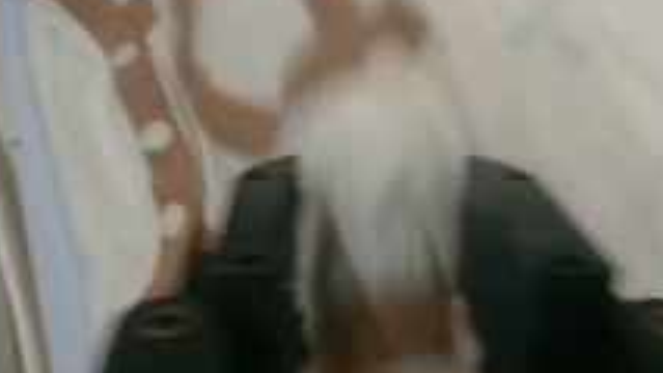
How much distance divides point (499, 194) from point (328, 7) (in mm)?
124

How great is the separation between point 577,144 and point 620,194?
17 millimetres

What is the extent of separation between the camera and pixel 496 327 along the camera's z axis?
0.272 feet

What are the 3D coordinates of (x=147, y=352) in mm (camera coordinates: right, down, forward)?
(-18, 16, 66)

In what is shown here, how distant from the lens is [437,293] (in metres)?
0.121

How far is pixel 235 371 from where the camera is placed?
0.077 meters

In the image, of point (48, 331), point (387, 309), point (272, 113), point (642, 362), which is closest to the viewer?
point (642, 362)

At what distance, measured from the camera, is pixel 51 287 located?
0.534 ft

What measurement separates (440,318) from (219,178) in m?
0.074

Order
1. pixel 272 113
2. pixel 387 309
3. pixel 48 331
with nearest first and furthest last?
pixel 387 309, pixel 48 331, pixel 272 113

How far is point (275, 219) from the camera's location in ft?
0.286

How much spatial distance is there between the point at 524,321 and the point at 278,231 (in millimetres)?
31

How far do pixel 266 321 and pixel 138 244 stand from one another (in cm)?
9.7

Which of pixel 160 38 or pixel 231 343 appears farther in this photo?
pixel 160 38

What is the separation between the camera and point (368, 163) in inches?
4.40

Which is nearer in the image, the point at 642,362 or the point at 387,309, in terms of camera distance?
the point at 642,362

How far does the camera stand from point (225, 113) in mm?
182

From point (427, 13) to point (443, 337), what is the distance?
106mm

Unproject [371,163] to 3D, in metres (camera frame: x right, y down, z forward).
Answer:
(0.007, -0.004, 0.112)

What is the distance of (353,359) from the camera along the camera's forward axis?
5.07 inches

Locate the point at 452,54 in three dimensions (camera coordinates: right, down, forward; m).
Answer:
(0.034, -0.037, 0.191)

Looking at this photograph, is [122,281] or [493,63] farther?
[493,63]

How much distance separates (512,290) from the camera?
79 mm
